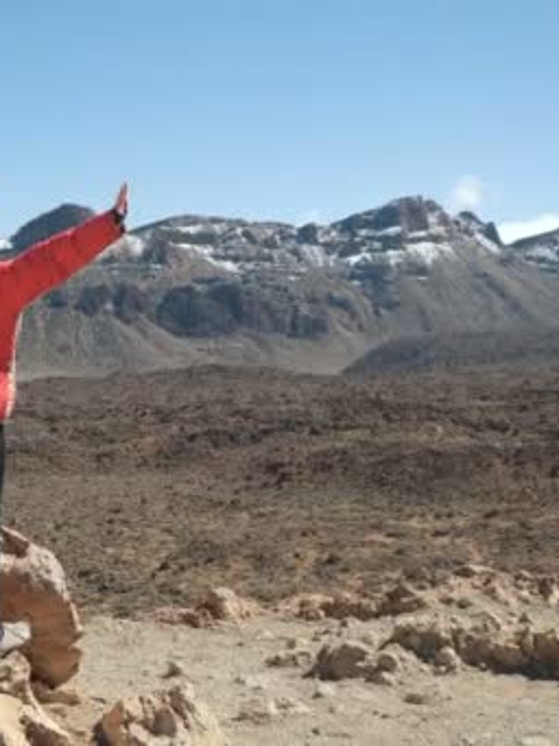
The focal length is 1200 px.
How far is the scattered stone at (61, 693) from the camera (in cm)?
635.5
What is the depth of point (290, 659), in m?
8.141
